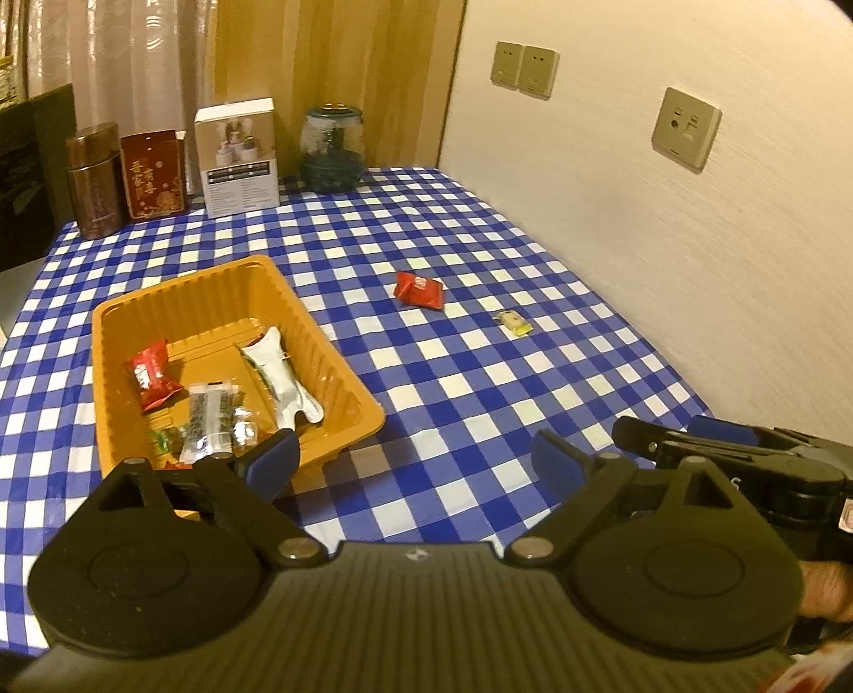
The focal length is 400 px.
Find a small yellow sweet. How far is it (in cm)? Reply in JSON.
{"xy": [513, 323], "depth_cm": 47.5}
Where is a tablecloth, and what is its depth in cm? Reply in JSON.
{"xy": [480, 373], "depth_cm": 41.7}
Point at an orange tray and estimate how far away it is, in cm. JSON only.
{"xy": [341, 384], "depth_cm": 30.7}
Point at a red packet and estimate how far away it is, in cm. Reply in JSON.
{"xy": [419, 290], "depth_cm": 47.9}
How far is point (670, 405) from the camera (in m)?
0.407
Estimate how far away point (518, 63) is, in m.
0.575
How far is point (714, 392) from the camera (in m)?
0.404
